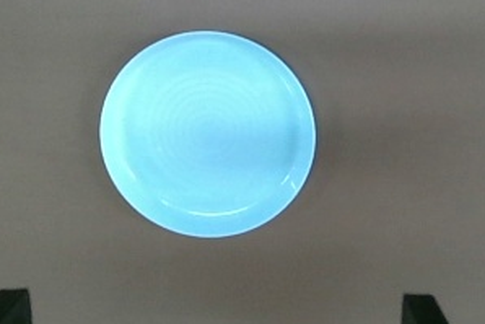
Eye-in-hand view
In this image, the depth of the plate located at (207,119) is roughly 55.0 centimeters.
To fit around the plate located at (207,119), the fingers should spread 18.4 centimeters.
